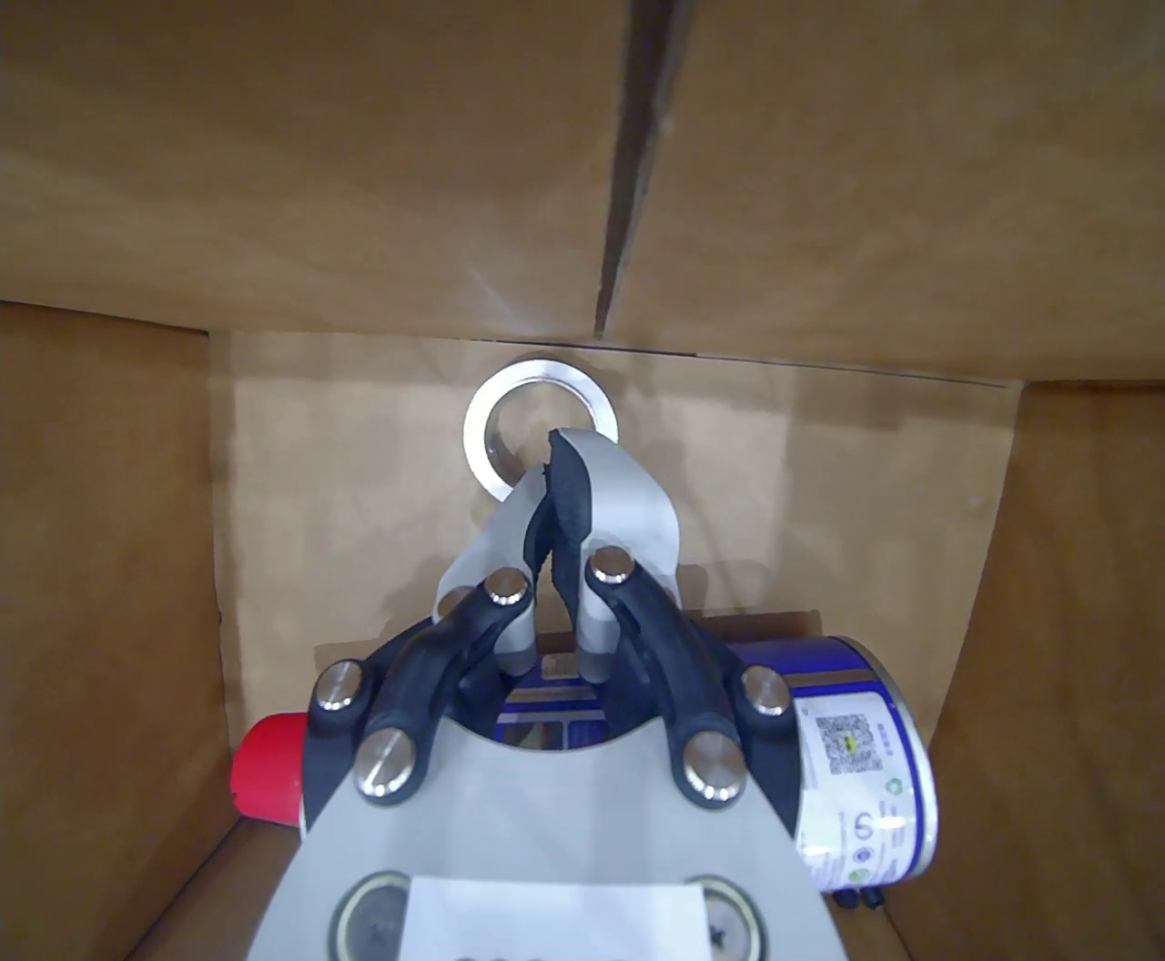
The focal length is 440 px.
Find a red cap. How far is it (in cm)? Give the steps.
Pixel: (264, 770)
Edge pixels: (263, 820), (270, 716)
Size in pixels = sqrt((270 - 263)^2 + (820 - 716)^2) = 104 px
Actual size ≈ 3.2 cm
Distance = focal length * actual size / size in pixels = 440 * 3.2 / 104 = 13.5 cm
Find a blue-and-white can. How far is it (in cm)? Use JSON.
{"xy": [856, 755], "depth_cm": 9.8}
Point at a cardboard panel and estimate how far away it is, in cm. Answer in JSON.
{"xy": [108, 500], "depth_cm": 12.5}
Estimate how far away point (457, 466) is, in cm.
15.2
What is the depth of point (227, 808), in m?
0.177
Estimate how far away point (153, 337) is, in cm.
13.5
